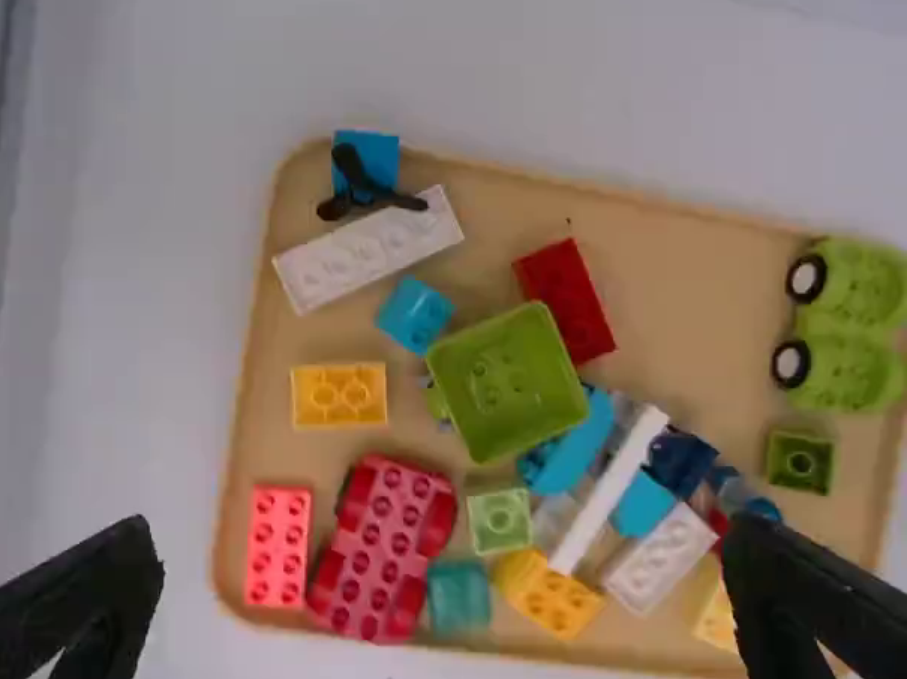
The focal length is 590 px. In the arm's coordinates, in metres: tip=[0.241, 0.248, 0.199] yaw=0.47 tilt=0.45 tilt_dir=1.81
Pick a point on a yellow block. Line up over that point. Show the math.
Yellow block: pixel (335, 396)
Where the gripper would land: (398, 389)
Error right in the image: about -0.033 m
Error up in the image: about -0.001 m
Image right, in the arm's axes = (cos(yaw), sin(yaw)) = (cos(0.47), sin(0.47)) = (0.892, 0.453)
Image up, in the arm's axes = (-sin(yaw), cos(yaw)) = (-0.453, 0.892)
Move = error right * image right + error up * image up = -0.033 * (0.892, 0.453) + (-0.001) * (-0.453, 0.892) = (-0.029, -0.016) m
New position = tip + move = (0.241, 0.248) + (-0.029, -0.016) = (0.212, 0.232) m
Distance to move = sqrt((-0.029)^2 + (-0.016)^2) = 0.033 m
Lined up already (within 0.02 m)? 0.033 >= 0.02, so no
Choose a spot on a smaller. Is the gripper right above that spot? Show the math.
Smaller: pixel (416, 312)
Where the gripper would land: (398, 389)
Error right in the image: about 0.007 m
Error up in the image: about 0.041 m
Image right, in the arm's axes = (cos(yaw), sin(yaw)) = (cos(0.47), sin(0.47)) = (0.892, 0.453)
Image up, in the arm's axes = (-sin(yaw), cos(yaw)) = (-0.453, 0.892)
Move = error right * image right + error up * image up = 0.007 * (0.892, 0.453) + 0.041 * (-0.453, 0.892) = (-0.012, 0.040) m
New position = tip + move = (0.241, 0.248) + (-0.012, 0.040) = (0.229, 0.288) m
Distance to move = sqrt((-0.012)^2 + 0.040^2) = 0.042 m
Lined up (within 0.02 m)? 0.042 >= 0.02, so no
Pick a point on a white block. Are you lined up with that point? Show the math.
White block: pixel (652, 564)
Where the gripper would land: (398, 389)
Error right in the image: about 0.141 m
Error up in the image: about -0.102 m
Image right, in the arm's axes = (cos(yaw), sin(yaw)) = (cos(0.47), sin(0.47)) = (0.892, 0.453)
Image up, in the arm's axes = (-sin(yaw), cos(yaw)) = (-0.453, 0.892)
Move = error right * image right + error up * image up = 0.141 * (0.892, 0.453) + (-0.102) * (-0.453, 0.892) = (0.172, -0.027) m
New position = tip + move = (0.241, 0.248) + (0.172, -0.027) = (0.413, 0.221) m
Distance to move = sqrt(0.172^2 + (-0.027)^2) = 0.174 m
Lined up (within 0.02 m)? 0.174 >= 0.02, so no
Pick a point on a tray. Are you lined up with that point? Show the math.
Tray: pixel (688, 279)
Where the gripper would land: (398, 389)
Error right in the image: about 0.166 m
Error up in the image: about 0.059 m
Image right, in the arm's axes = (cos(yaw), sin(yaw)) = (cos(0.47), sin(0.47)) = (0.892, 0.453)
Image up, in the arm's axes = (-sin(yaw), cos(yaw)) = (-0.453, 0.892)
Move = error right * image right + error up * image up = 0.166 * (0.892, 0.453) + 0.059 * (-0.453, 0.892) = (0.121, 0.128) m
New position = tip + move = (0.241, 0.248) + (0.121, 0.128) = (0.362, 0.376) m
Distance to move = sqrt(0.121^2 + 0.128^2) = 0.176 m
Lined up (within 0.02 m)? 0.176 >= 0.02, so no
